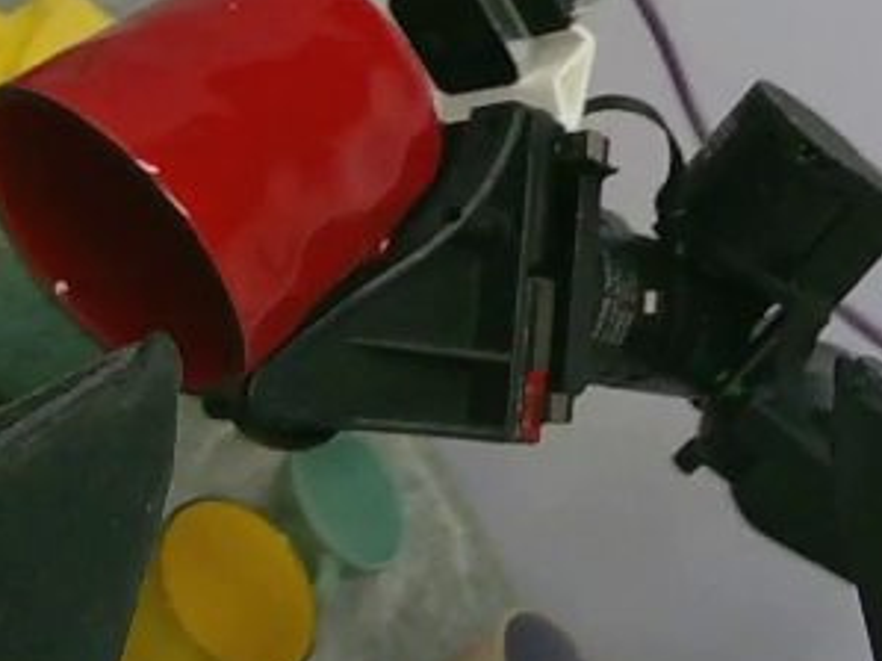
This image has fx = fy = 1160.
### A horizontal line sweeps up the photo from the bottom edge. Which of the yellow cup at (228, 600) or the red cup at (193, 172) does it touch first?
the yellow cup

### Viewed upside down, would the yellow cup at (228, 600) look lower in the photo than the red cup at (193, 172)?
no

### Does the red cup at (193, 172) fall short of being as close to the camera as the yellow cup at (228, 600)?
no

